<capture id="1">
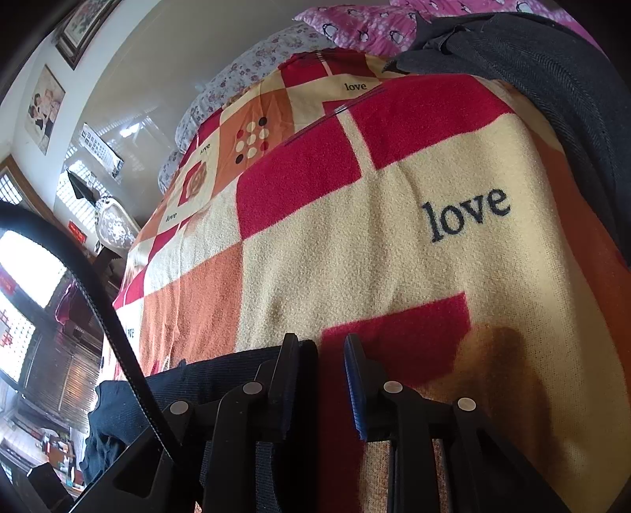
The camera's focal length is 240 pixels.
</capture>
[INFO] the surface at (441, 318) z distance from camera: 0.105 m
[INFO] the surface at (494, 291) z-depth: 0.090 m
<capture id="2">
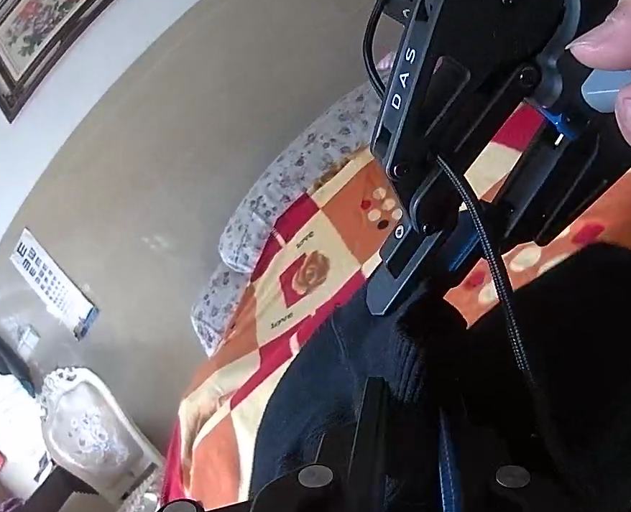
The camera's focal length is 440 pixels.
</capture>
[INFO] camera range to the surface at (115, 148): 1.617 m
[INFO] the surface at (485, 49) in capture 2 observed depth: 0.106 m
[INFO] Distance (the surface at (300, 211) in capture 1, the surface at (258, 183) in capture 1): 0.066 m
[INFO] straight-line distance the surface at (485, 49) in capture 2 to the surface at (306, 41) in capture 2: 1.628 m
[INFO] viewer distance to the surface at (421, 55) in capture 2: 0.107 m
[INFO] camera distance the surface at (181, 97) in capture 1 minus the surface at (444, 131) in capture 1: 0.738 m
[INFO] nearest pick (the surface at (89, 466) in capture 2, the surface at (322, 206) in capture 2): The surface at (322, 206) in capture 2
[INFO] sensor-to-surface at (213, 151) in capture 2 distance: 1.596 m
